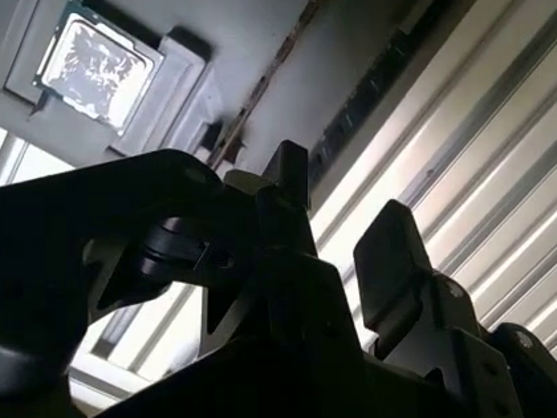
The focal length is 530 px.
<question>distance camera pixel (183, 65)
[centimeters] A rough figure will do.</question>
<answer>Pixel (183, 65) has a depth from the camera of 20 cm.</answer>
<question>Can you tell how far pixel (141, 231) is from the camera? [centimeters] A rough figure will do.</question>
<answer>Pixel (141, 231) has a depth from the camera of 9 cm.</answer>
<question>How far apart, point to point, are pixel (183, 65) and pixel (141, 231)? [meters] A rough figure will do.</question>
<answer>The Euclidean distance from pixel (183, 65) to pixel (141, 231) measures 0.12 m.</answer>
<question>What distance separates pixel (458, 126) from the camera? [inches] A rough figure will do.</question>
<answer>Along the camera's viewing axis, pixel (458, 126) is 9 in out.</answer>
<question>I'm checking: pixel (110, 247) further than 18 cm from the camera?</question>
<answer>No</answer>
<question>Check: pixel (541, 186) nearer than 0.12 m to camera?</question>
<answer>No</answer>
